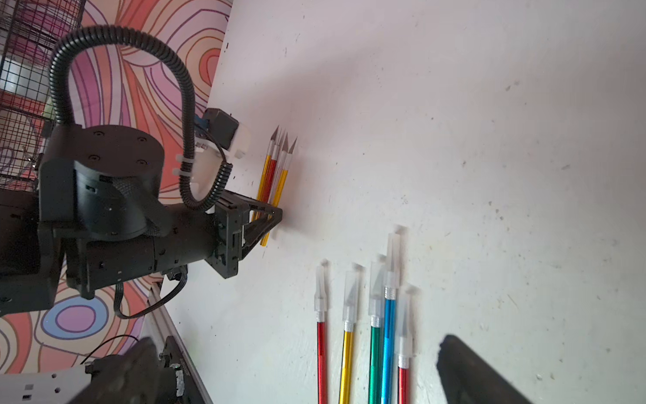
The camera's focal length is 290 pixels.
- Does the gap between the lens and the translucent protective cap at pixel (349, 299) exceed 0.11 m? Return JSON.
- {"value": true}
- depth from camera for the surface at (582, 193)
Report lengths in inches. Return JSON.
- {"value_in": 7.0}
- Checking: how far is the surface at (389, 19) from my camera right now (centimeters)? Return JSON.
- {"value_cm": 30.4}
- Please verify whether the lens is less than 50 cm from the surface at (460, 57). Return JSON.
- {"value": true}
